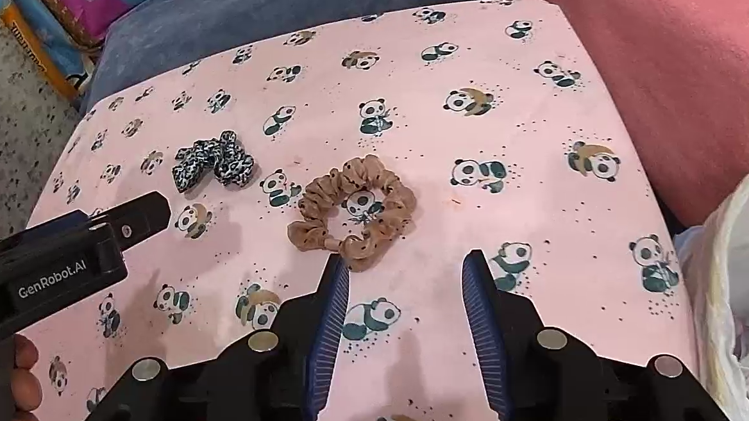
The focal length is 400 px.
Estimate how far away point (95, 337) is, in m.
0.22
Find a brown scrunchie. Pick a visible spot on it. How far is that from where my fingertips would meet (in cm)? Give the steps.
Where the fingertips would meet: at (408, 281), depth ≈ 12.9 cm
Brown scrunchie: at (368, 172), depth ≈ 25.0 cm
Ahead = object depth - fingertip depth = 25.0 - 12.9 = 12.1 cm
Right of the fingertips ≈ -2.4 cm
Down from the fingertips ≈ -3.6 cm
Distance = √(ahead² + right² + down²) = √(12.1² + (-2.4)² + (-3.6)²) = 12.9 cm
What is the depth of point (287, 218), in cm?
25.4
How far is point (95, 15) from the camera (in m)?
0.65
